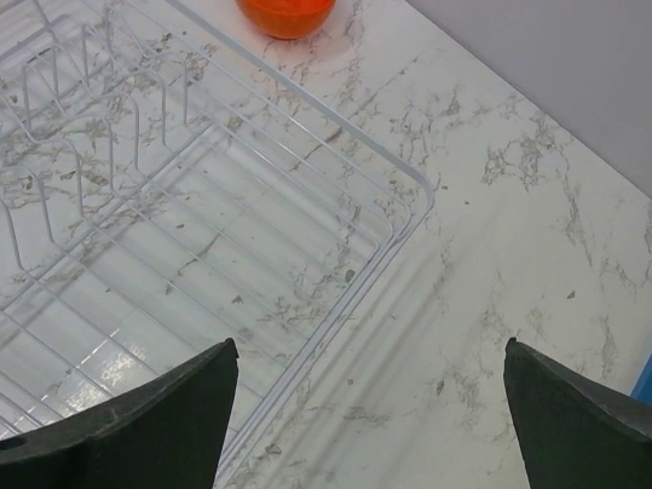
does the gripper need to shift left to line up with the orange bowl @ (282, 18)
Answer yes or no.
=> Yes
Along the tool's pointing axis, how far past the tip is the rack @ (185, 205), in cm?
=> 25 cm
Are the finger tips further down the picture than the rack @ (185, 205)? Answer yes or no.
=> Yes
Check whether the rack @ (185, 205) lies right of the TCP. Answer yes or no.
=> No
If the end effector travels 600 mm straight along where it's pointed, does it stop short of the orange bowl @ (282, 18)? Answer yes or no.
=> No
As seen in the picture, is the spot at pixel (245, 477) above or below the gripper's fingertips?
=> Below
